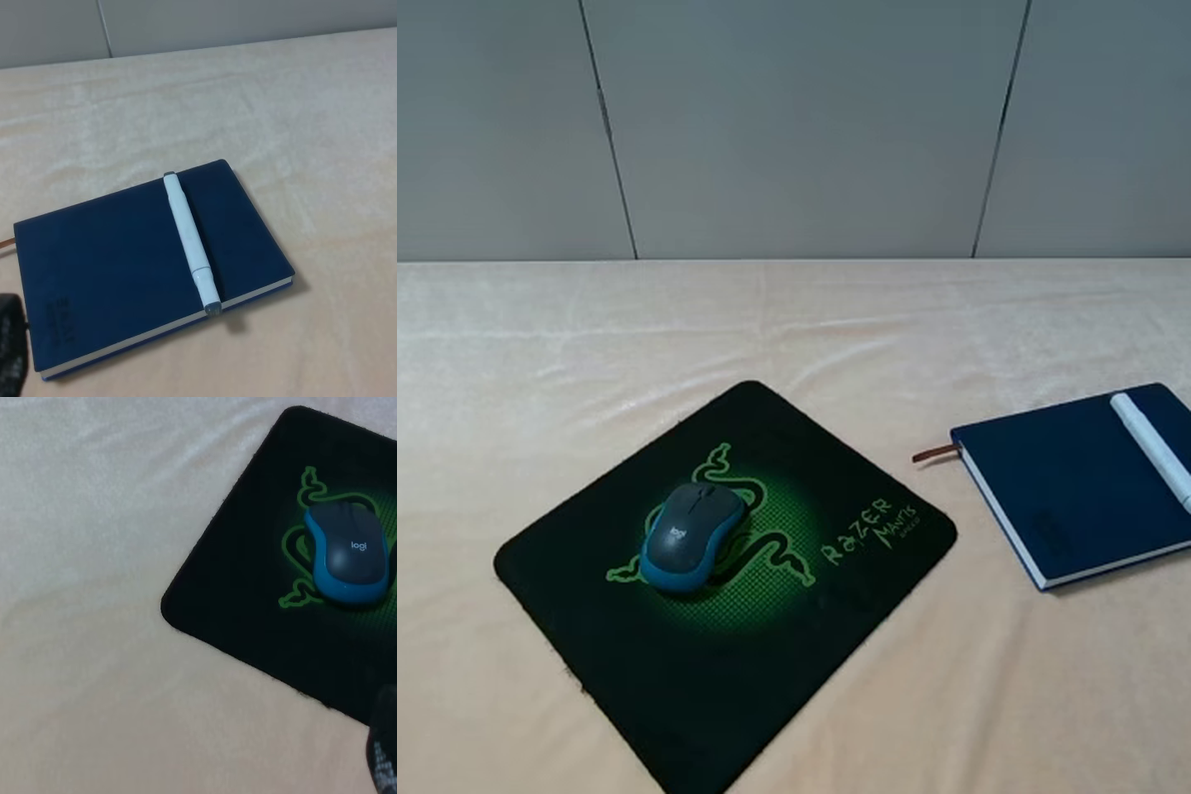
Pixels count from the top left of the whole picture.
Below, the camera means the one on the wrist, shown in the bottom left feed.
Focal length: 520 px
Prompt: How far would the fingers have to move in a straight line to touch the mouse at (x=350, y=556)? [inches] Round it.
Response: The mouse at (x=350, y=556) sits 12 in from the gripper's fingertips.

